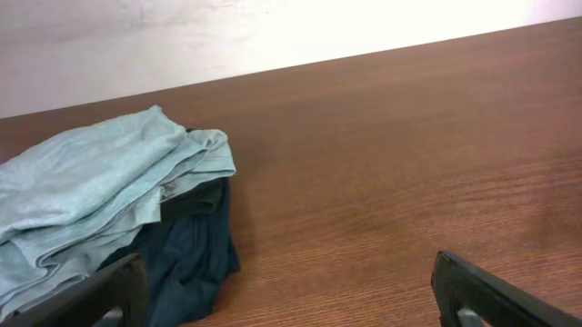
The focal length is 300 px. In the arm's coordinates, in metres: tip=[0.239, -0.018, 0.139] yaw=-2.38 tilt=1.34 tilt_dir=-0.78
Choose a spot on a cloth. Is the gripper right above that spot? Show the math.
Cloth: pixel (87, 183)
Where the gripper would land: below the image
Error right in the image ≈ -0.162 m
Error up in the image ≈ 0.110 m
Image right, in the arm's axes = (cos(yaw), sin(yaw)) = (cos(-2.38), sin(-2.38)) = (-0.724, -0.690)
Image up, in the arm's axes = (-sin(yaw), cos(yaw)) = (0.690, -0.724)
Move = error right × image right + error up × image up = -0.162 × (-0.724, -0.690) + 0.110 × (0.690, -0.724) = (0.193, 0.032) m
New position = tip + move = (0.239, -0.018) + (0.193, 0.032) = (0.432, 0.014) m
Length of the move = √(0.193² + 0.032²) = 0.196 m
Lined up (within 0.02 m)? 0.196 ≥ 0.02, so no
